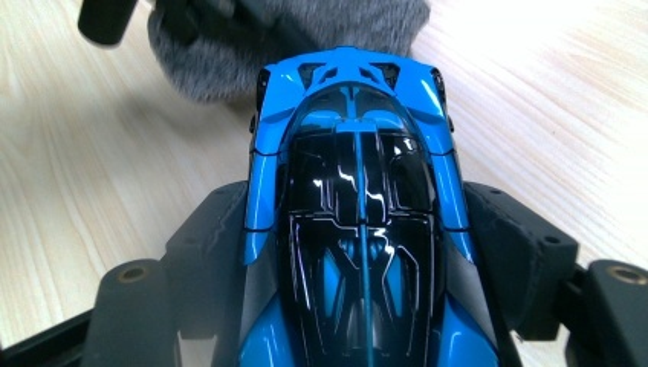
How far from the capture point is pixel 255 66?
0.176m

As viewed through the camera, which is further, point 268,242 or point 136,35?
point 136,35

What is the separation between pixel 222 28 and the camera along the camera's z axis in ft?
0.502

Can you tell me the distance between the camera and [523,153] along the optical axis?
0.202 metres

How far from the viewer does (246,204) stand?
8.0cm

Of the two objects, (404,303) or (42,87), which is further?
(42,87)

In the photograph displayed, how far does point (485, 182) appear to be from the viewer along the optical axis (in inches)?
7.57

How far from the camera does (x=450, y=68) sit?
9.58 inches

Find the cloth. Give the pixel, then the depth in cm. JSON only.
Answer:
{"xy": [222, 69], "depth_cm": 17.2}

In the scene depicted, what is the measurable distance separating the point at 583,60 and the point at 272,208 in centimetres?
27.6

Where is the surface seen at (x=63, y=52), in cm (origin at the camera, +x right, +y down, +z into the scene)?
(-21.7, -10.9, 27.5)

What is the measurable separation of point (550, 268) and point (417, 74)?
58 mm

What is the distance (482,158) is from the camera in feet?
0.660

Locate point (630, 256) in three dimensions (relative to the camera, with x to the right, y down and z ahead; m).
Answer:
(0.155, 0.037, 0.166)

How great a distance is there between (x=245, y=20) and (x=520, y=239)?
143 millimetres

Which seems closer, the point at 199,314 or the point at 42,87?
the point at 199,314

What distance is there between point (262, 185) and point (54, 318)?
161mm

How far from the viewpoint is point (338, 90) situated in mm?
88
